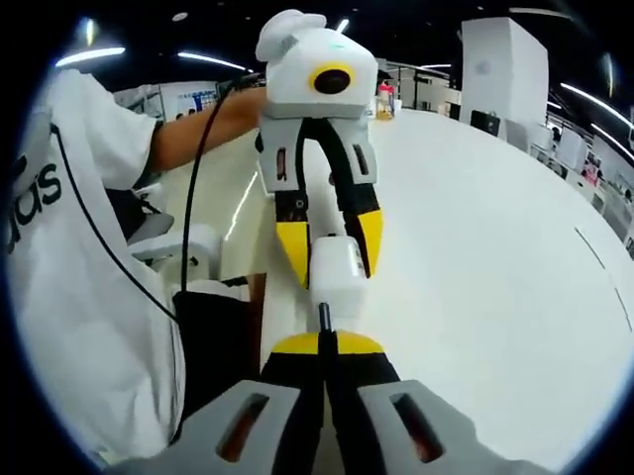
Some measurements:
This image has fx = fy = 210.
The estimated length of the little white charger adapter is 5.9 centimeters.
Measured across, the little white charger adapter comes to 3.6 centimeters.
